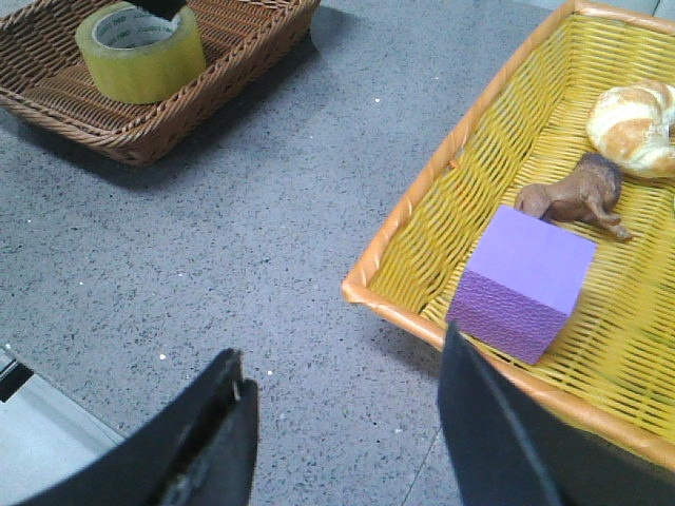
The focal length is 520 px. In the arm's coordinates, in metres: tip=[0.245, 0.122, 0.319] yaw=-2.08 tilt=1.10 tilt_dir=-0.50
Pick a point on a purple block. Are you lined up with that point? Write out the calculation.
Purple block: at (523, 280)
Going straight down, the gripper lands: below the image
Error right in the image ~ 0.097 m
Error up in the image ~ 0.124 m
Image right, in the arm's axes = (cos(yaw), sin(yaw)) = (cos(-2.08), sin(-2.08)) = (-0.487, -0.873)
Image up, in the arm's axes = (-sin(yaw), cos(yaw)) = (0.873, -0.487)
Move = error right * image right + error up * image up = 0.097 * (-0.487, -0.873) + 0.124 * (0.873, -0.487) = (0.061, -0.145) m
New position = tip + move = (0.245, 0.122) + (0.061, -0.145) = (0.306, -0.023) m
Distance to move = sqrt(0.061**2 + (-0.145)**2) = 0.157 m
Lined up (within 0.02 m)? 0.157 >= 0.02, so no
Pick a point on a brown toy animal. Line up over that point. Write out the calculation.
Brown toy animal: at (576, 194)
Going straight down, the gripper lands: below the image
Error right in the image ~ 0.169 m
Error up in the image ~ 0.229 m
Image right, in the arm's axes = (cos(yaw), sin(yaw)) = (cos(-2.08), sin(-2.08)) = (-0.487, -0.873)
Image up, in the arm's axes = (-sin(yaw), cos(yaw)) = (0.873, -0.487)
Move = error right * image right + error up * image up = 0.169 * (-0.487, -0.873) + 0.229 * (0.873, -0.487) = (0.118, -0.259) m
New position = tip + move = (0.245, 0.122) + (0.118, -0.259) = (0.363, -0.137) m
Distance to move = sqrt(0.118**2 + (-0.259)**2) = 0.285 m
Lined up already (within 0.02 m)? 0.285 >= 0.02, so no
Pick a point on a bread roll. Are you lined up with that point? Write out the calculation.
Bread roll: at (633, 127)
Going straight down, the gripper lands: below the image
Error right in the image ~ 0.221 m
Error up in the image ~ 0.280 m
Image right, in the arm's axes = (cos(yaw), sin(yaw)) = (cos(-2.08), sin(-2.08)) = (-0.487, -0.873)
Image up, in the arm's axes = (-sin(yaw), cos(yaw)) = (0.873, -0.487)
Move = error right * image right + error up * image up = 0.221 * (-0.487, -0.873) + 0.280 * (0.873, -0.487) = (0.137, -0.329) m
New position = tip + move = (0.245, 0.122) + (0.137, -0.329) = (0.382, -0.207) m
Distance to move = sqrt(0.137**2 + (-0.329)**2) = 0.356 m
Lined up (within 0.02 m)? 0.356 >= 0.02, so no
